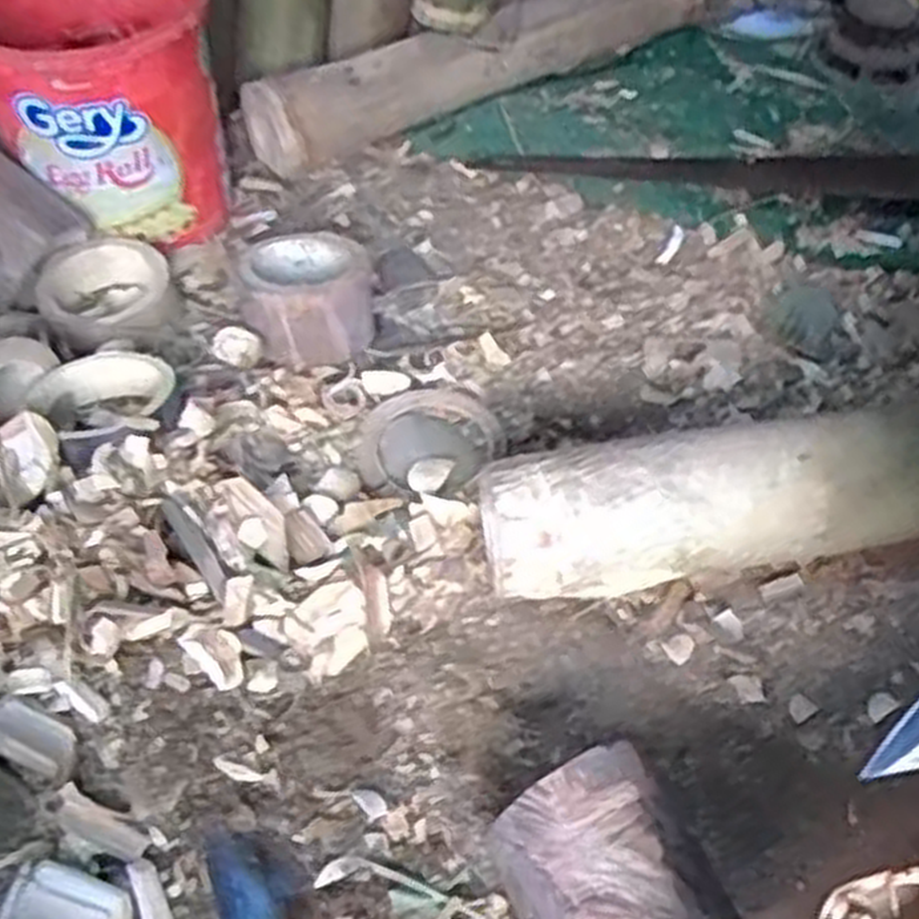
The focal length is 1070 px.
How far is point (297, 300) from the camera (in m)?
0.609
